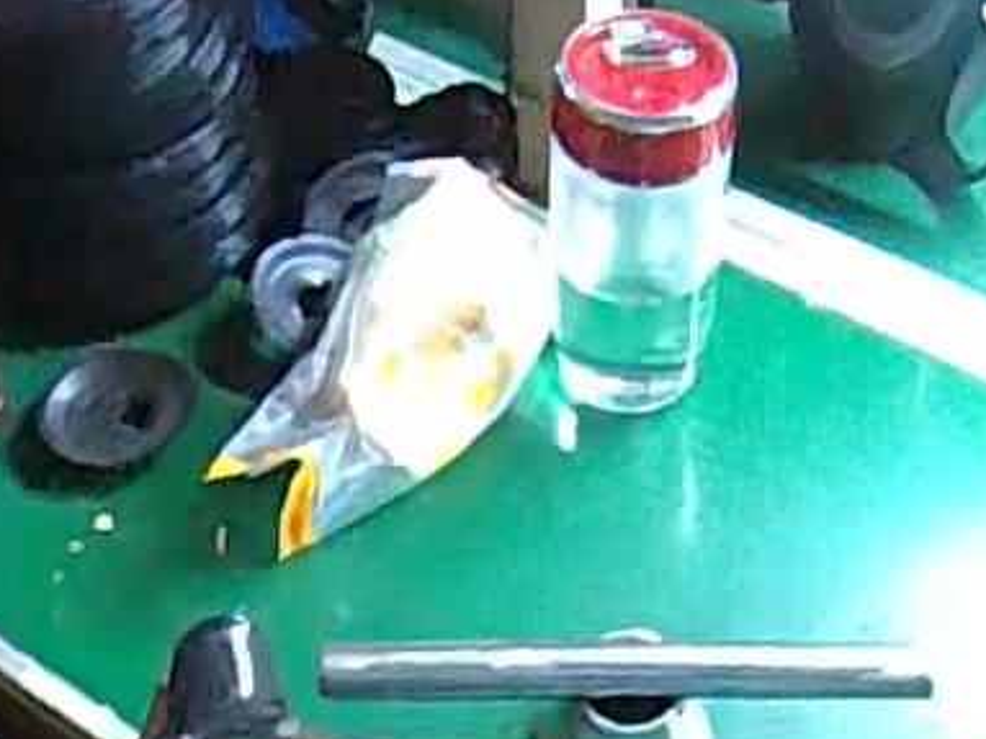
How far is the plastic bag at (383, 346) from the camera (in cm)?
66.9
